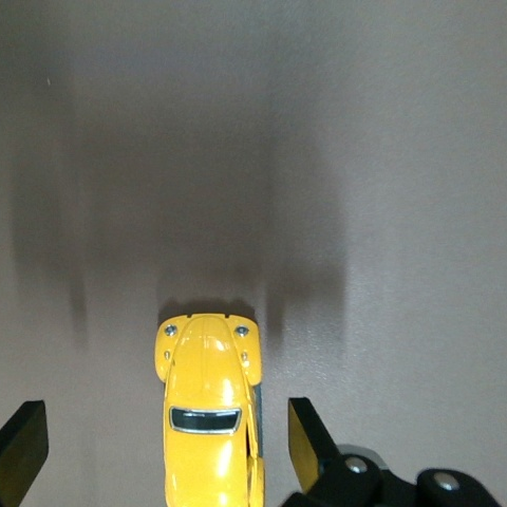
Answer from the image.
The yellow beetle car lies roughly 0.027 metres from the fingertips.
